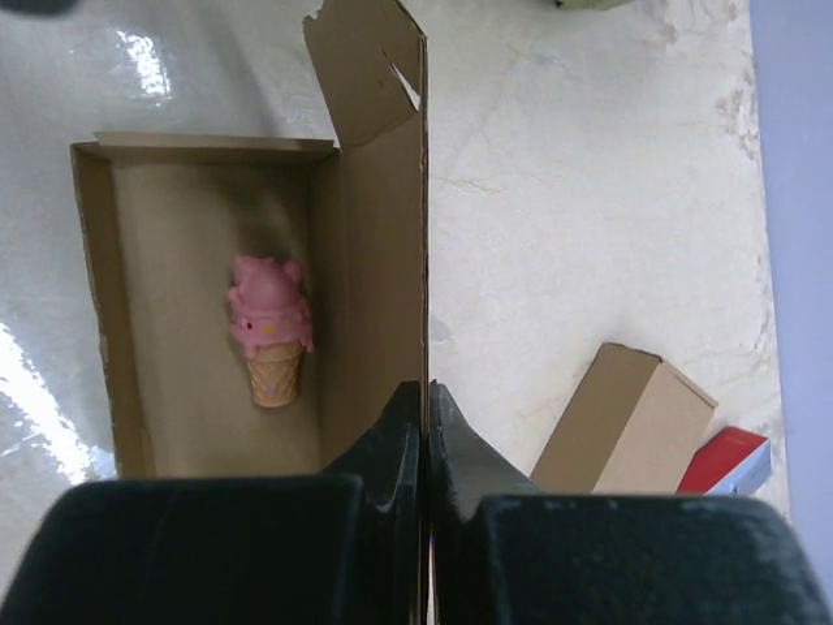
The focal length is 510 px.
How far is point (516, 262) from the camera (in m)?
0.348
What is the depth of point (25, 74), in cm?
20.8
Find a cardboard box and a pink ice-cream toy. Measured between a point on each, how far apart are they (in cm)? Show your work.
Cardboard box: pixel (629, 432), depth ≈ 35.8 cm
Pink ice-cream toy: pixel (270, 309), depth ≈ 23.8 cm
Difference across the image ≈ 23.1 cm
Depth difference = 35.8 − 23.8 = 12.0 cm
Distance = √(difference across the image² + depth difference²) = √(23.1² + 12.0²) = 26.0 cm
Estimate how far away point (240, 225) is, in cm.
25.8
